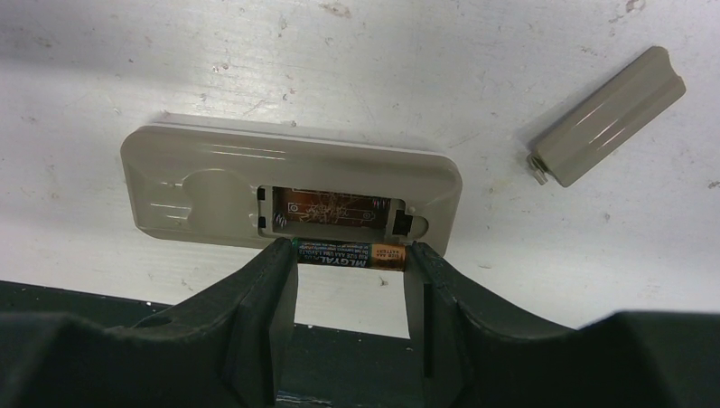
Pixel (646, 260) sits nineteen centimetres from the camera.
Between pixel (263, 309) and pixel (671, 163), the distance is seventeen centimetres.
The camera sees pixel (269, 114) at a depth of sixteen centimetres.
